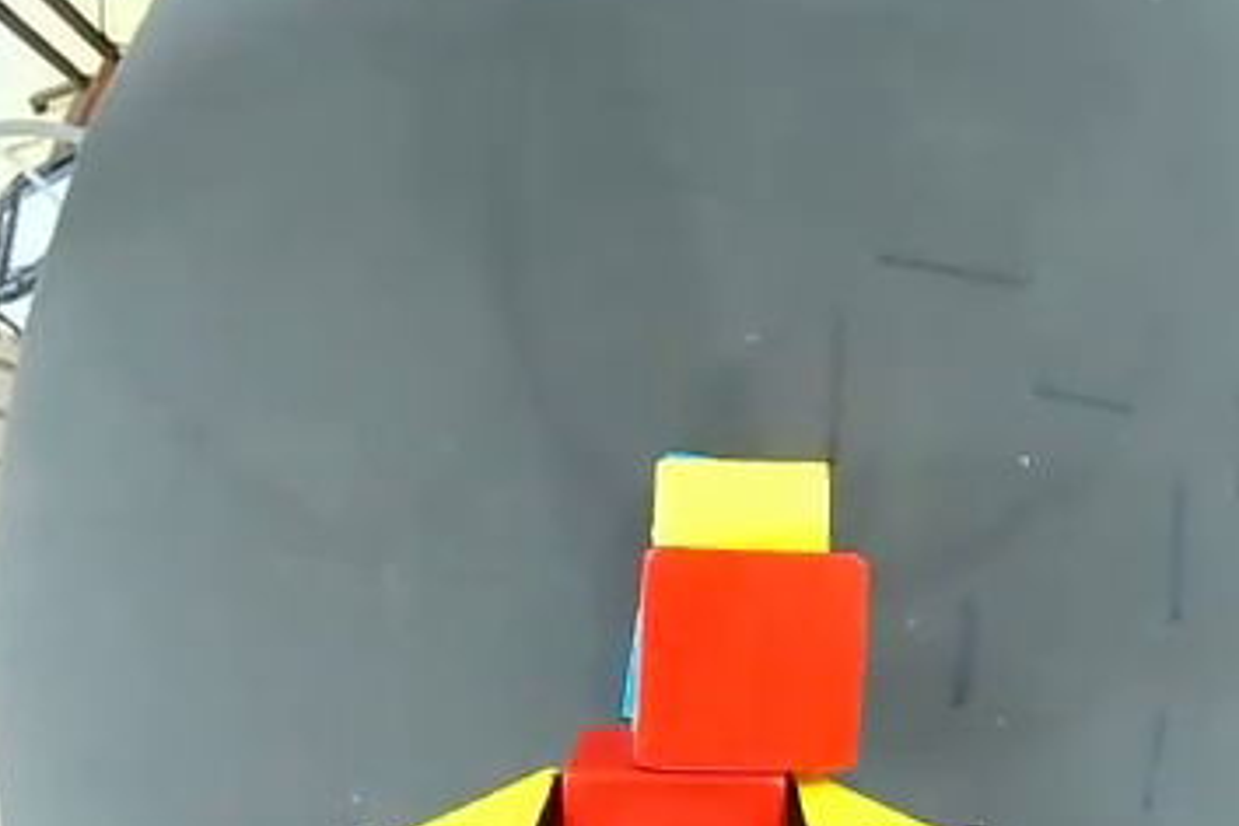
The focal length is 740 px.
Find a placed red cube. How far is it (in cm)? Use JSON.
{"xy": [757, 638], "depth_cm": 9.5}
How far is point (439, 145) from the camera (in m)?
0.22
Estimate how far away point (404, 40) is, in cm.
22.2
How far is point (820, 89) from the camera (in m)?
0.22
